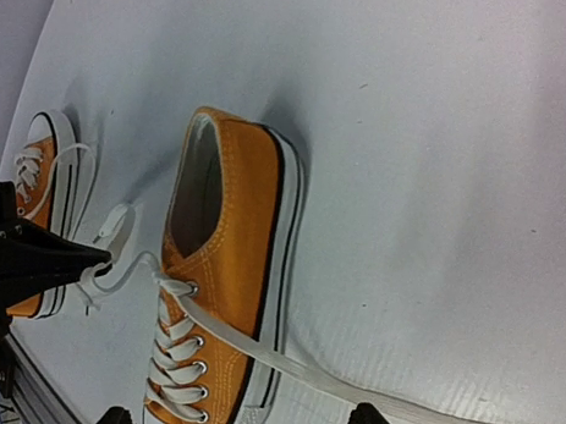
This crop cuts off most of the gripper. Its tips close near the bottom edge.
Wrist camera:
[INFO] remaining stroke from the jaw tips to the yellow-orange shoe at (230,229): 14.5 cm
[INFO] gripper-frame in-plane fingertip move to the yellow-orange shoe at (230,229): left 0.8 cm; down 2.6 cm
